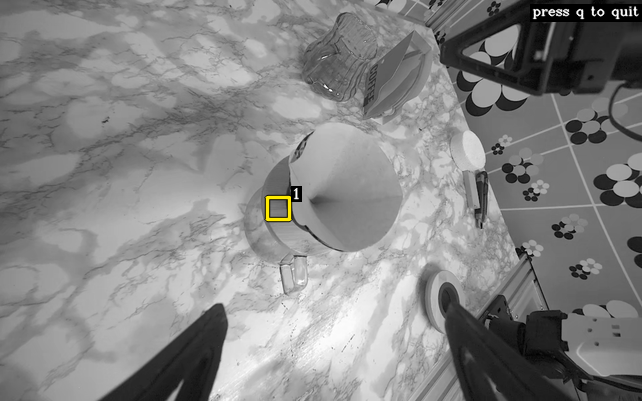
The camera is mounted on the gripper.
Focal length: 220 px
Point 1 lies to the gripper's left.
